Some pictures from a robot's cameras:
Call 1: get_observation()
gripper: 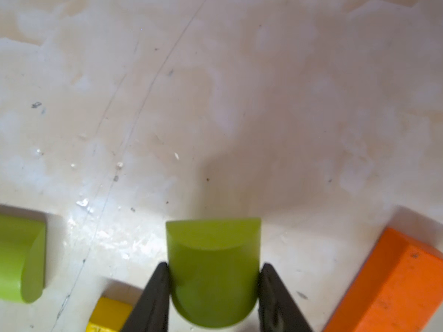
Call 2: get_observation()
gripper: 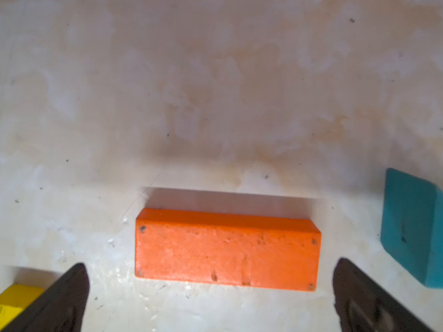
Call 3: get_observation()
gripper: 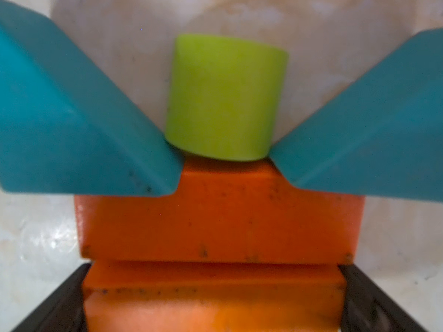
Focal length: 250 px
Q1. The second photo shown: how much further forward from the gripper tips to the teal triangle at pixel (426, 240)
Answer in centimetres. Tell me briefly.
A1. Roughly 1.6 cm.

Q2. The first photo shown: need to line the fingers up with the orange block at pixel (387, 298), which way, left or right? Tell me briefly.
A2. Right, I think.

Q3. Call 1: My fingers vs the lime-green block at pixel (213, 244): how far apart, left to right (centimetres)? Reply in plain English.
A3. For the lime-green block at pixel (213, 244): 0.3 cm to the right.

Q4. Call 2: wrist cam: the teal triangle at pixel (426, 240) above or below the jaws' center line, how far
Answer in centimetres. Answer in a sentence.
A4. Nudge it 0.4 cm up.

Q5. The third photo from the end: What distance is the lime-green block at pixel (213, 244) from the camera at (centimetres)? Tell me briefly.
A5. Somewhere near 8.7 cm.

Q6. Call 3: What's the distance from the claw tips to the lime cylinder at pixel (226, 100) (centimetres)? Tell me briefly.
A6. approx 6.7 cm

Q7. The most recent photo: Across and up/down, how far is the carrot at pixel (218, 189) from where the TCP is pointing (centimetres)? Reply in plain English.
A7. 0.4 cm to the right and 4.3 cm up in the gripper frame.

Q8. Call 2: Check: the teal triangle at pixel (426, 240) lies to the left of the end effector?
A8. No

